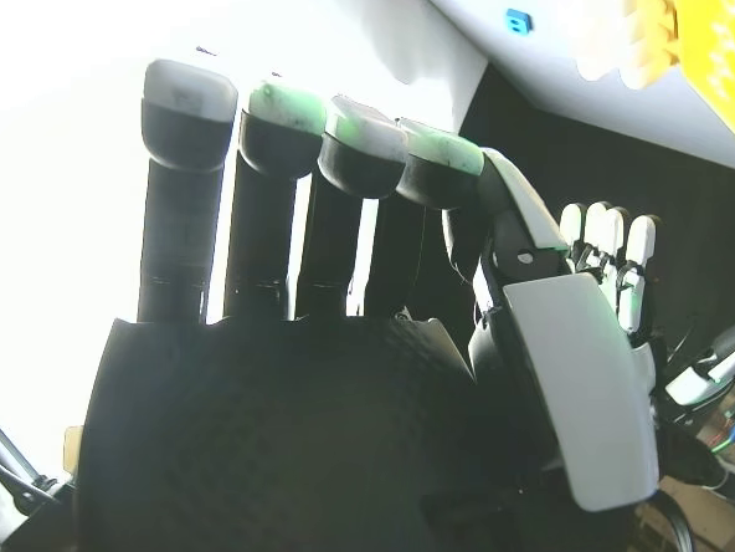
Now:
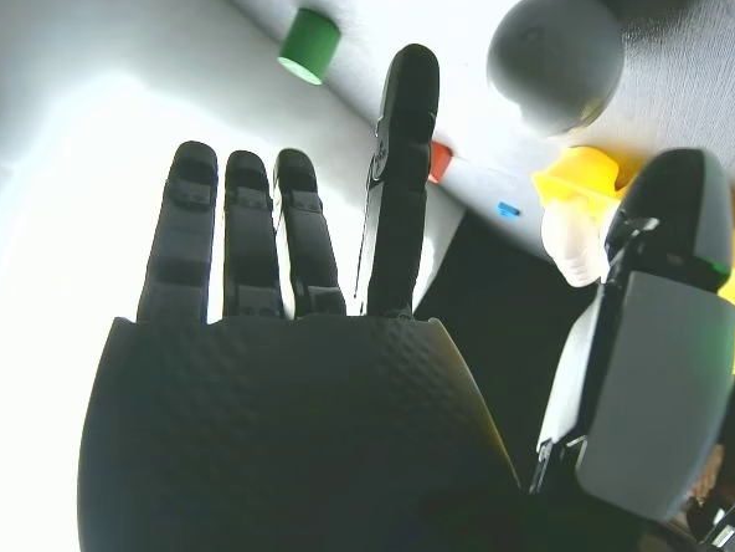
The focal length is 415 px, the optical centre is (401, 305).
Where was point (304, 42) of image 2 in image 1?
out of view
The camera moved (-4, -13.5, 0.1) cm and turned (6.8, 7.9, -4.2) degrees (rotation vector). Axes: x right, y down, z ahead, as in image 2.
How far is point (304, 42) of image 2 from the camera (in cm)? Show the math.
Same point in image 1: out of view, so can't triangulate
Estimated depth ≈ 25.8 cm
